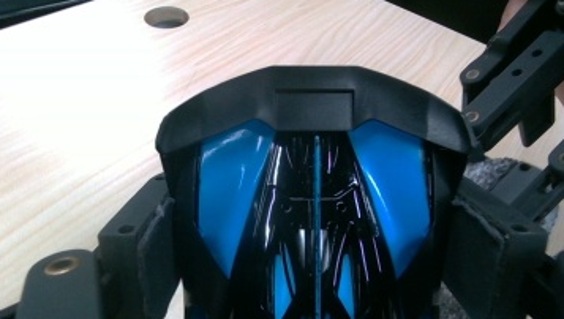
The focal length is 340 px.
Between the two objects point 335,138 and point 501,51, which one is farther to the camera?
point 501,51

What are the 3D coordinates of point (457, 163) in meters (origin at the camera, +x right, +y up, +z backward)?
(0.038, -0.001, -0.076)

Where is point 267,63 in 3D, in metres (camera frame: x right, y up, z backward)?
(-0.015, 0.098, -0.356)

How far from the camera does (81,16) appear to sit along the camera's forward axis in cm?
37.3

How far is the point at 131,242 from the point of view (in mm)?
62

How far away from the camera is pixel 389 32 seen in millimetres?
428

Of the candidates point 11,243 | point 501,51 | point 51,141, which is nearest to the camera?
point 501,51

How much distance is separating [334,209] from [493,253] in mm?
30

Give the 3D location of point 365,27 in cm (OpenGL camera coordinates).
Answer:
(10.3, 16.2, -42.8)

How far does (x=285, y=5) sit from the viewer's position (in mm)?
441

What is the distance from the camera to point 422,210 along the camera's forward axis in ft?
0.24

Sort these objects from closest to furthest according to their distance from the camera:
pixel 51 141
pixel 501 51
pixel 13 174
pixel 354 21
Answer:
pixel 501 51
pixel 13 174
pixel 51 141
pixel 354 21

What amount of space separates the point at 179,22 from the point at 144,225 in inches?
14.74

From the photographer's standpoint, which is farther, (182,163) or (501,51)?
(501,51)

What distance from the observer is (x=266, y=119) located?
0.07 metres

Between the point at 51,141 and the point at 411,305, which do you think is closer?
the point at 411,305

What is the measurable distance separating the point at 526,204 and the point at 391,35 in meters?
0.35

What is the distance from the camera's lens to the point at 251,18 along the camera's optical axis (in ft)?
1.35

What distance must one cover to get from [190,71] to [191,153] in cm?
28.0

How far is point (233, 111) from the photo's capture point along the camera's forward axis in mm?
73

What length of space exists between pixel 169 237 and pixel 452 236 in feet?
0.20

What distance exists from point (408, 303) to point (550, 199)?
0.252 feet

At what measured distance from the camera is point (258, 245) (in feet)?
0.24
